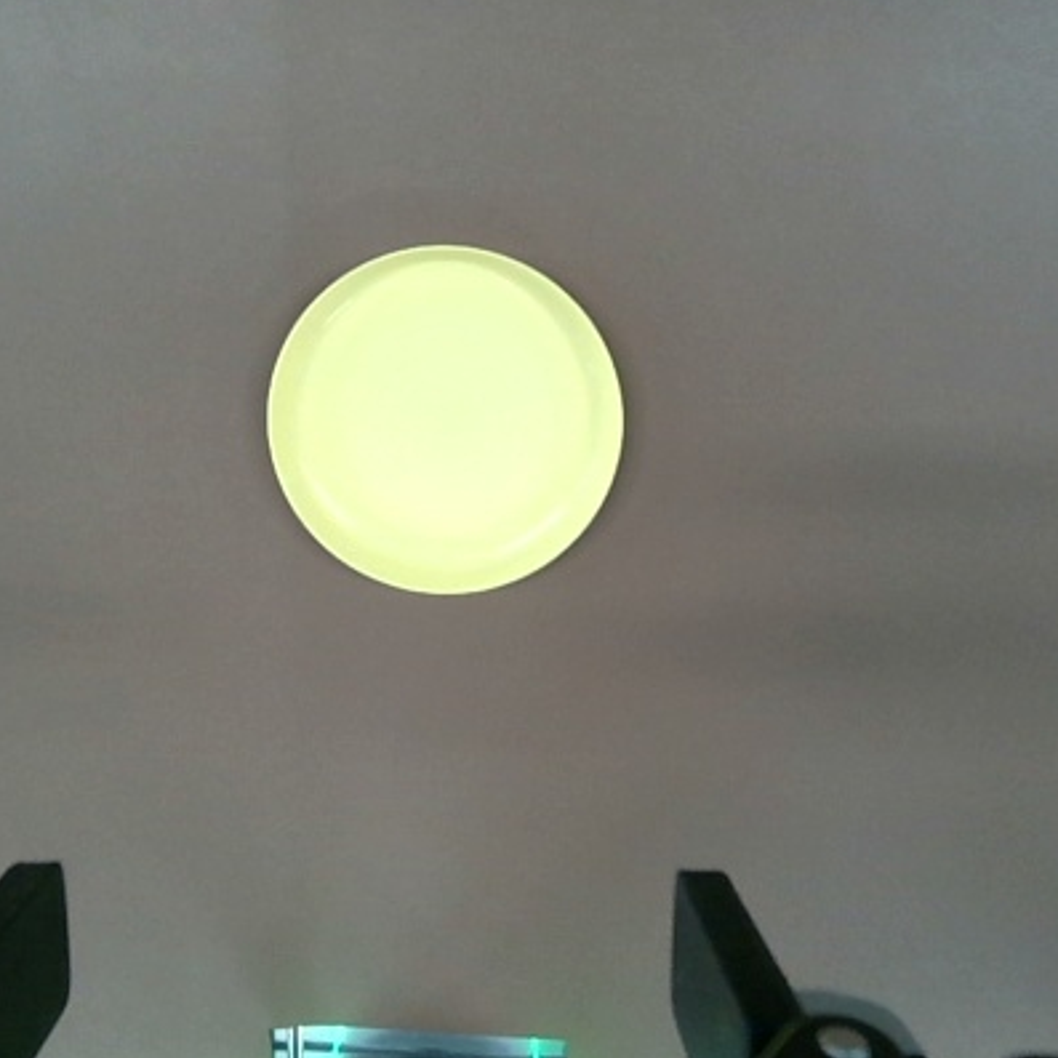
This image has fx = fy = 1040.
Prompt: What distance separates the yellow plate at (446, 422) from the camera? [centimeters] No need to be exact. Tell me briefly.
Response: In camera coordinates, the yellow plate at (446, 422) has a depth of 55 centimetres.

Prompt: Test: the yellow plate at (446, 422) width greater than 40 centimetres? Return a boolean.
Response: false

